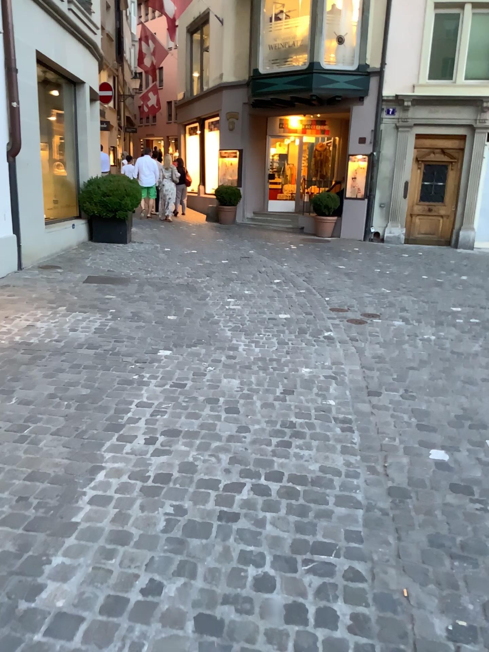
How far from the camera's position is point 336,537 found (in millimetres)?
2000

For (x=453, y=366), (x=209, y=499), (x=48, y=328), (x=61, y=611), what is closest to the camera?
(x=61, y=611)

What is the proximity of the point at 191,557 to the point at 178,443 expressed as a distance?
0.83 metres

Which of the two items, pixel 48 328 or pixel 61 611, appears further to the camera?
pixel 48 328

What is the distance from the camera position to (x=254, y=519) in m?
2.08

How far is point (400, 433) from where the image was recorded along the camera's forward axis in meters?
2.86

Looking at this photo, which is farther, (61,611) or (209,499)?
(209,499)

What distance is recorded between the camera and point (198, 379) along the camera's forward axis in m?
3.46

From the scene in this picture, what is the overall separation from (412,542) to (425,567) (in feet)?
0.43

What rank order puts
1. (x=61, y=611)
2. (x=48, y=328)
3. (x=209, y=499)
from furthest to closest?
(x=48, y=328) → (x=209, y=499) → (x=61, y=611)

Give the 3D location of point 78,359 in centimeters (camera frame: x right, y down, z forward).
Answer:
(-113, 28, 370)

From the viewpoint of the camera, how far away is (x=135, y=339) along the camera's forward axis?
13.9 feet

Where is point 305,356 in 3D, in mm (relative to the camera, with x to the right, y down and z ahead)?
(466, 283, 4051)

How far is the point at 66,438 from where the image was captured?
2.62 m

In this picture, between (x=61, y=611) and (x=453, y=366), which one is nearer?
(x=61, y=611)

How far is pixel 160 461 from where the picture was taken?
97.0 inches

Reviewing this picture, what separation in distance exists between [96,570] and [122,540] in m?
0.16

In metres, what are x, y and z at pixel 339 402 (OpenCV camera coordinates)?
(0.57, 0.50, 3.24)

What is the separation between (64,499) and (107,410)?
0.84m

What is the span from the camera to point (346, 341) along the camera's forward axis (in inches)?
177

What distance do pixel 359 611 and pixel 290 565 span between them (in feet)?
0.89

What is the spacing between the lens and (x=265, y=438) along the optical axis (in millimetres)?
2732

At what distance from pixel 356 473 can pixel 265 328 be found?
2.39 metres
